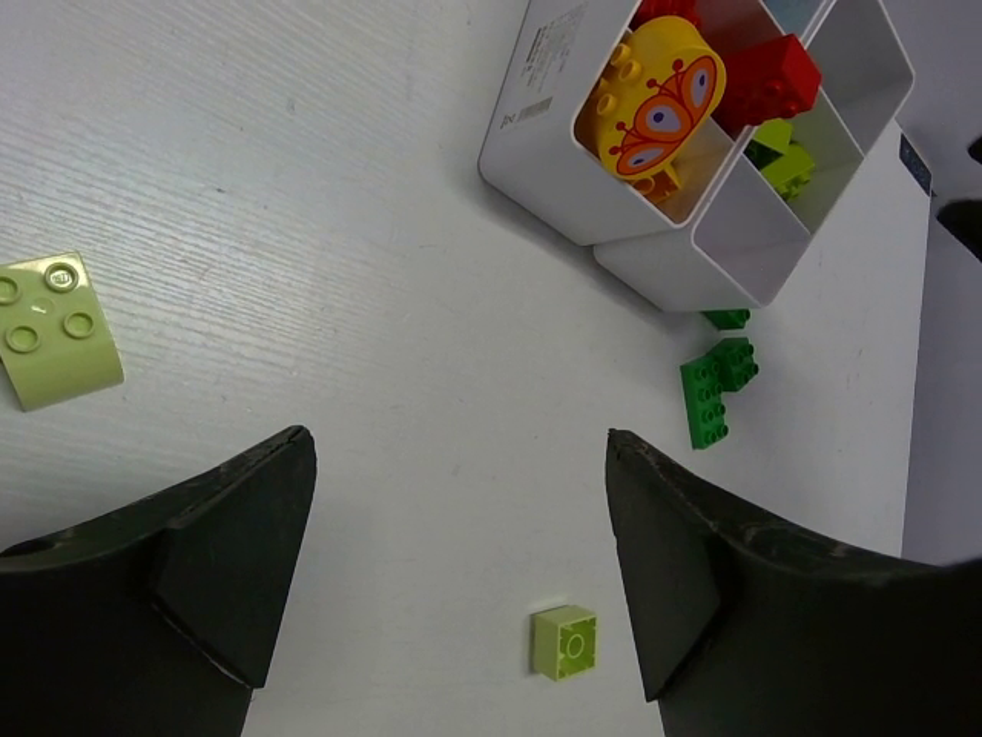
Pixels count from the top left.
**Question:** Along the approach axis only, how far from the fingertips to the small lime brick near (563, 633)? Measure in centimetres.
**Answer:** 2.0

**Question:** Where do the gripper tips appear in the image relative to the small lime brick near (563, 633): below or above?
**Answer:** above

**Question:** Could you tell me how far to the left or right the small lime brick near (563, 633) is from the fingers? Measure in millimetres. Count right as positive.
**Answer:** +53

